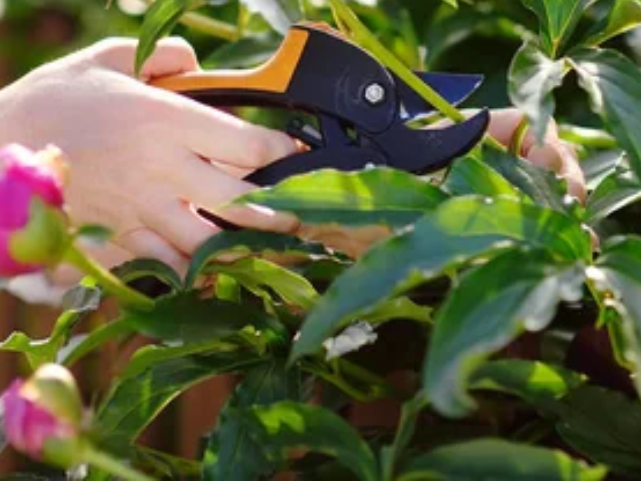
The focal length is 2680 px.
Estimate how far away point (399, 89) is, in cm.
135.1
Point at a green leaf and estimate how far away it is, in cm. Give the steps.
Pixel: (438, 257)
Edges: (295, 338), (554, 211)
Span in pixels = sqrt((554 - 295)**2 + (338 - 211)**2) = 288 px
Actual span ~ 12.3 cm
Depth = focal length * actual span / span in pixels = 2680 * 12.3 / 288 = 114.5 cm
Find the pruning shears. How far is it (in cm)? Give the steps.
Pixel: (341, 107)
Edges: (156, 82), (484, 132)
Span in pixels = sqrt((484 - 156)**2 + (132 - 82)**2) = 332 px
Actual span ~ 16.7 cm
Depth = focal length * actual span / span in pixels = 2680 * 16.7 / 332 = 134.8 cm
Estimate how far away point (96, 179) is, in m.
1.313
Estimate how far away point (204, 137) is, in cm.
130.9
